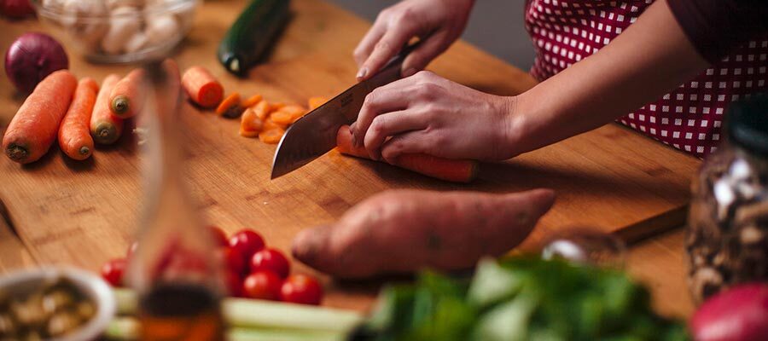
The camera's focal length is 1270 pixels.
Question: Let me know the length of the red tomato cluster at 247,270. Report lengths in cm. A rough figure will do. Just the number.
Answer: 16

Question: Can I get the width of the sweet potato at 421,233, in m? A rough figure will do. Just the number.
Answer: 0.06

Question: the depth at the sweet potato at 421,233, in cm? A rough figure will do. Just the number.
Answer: 94

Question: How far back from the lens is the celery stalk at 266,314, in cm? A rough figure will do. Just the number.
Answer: 87

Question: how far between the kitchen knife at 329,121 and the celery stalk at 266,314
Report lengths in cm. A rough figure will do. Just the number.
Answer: 31

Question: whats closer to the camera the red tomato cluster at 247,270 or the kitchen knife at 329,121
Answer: red tomato cluster

